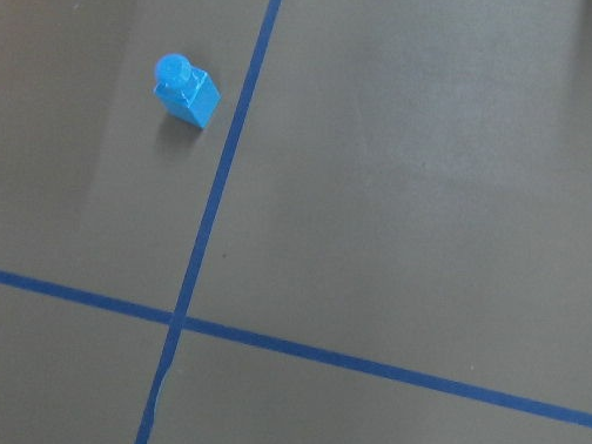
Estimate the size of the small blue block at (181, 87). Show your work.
Physical size ≈ 5.4 cm
Edge pixels: (155, 69), (213, 110)
Apparent size = sqrt((213 - 155)^2 + (110 - 69)^2) = 71 px
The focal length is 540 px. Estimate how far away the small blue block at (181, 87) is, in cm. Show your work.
Depth = focal length * physical size / apparent size = 540 * 5.4 / 71 = 41.1 cm
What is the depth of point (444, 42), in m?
0.452
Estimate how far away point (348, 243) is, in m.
0.426
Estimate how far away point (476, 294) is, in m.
0.419
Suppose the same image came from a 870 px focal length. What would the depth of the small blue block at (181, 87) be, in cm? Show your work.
Depth = focal length * physical size / apparent size = 870 * 5.4 / 71 = 66.2 cm
